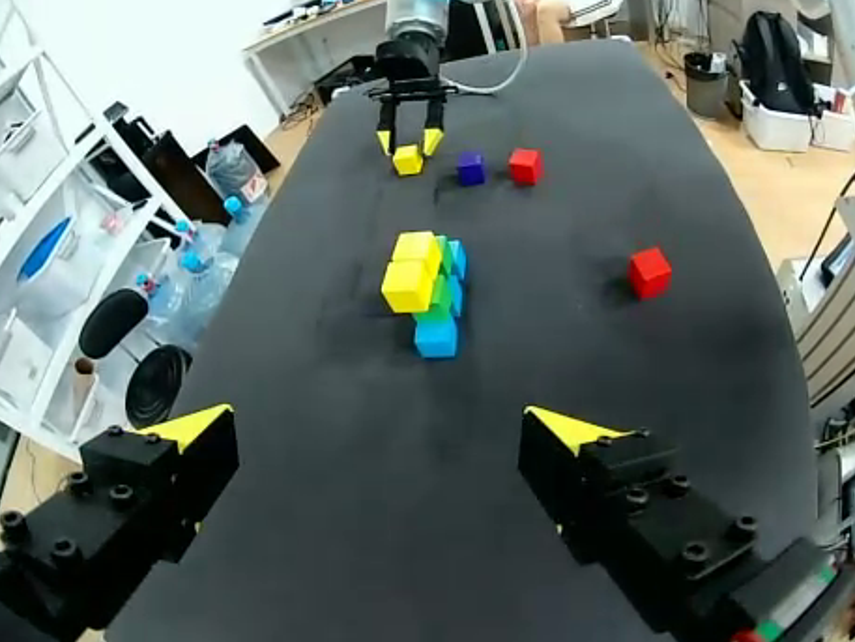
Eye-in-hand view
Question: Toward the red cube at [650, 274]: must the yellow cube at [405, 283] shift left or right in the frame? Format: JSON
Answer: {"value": "right"}

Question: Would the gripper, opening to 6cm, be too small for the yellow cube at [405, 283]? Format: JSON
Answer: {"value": false}

